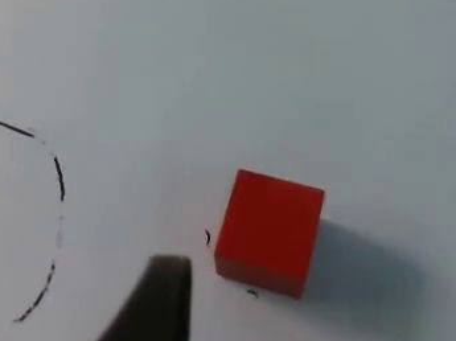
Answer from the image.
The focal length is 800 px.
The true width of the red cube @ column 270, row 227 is 1.9 inches.
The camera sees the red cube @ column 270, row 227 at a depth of 16.7 inches.
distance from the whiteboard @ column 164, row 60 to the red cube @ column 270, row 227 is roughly 6.3 inches
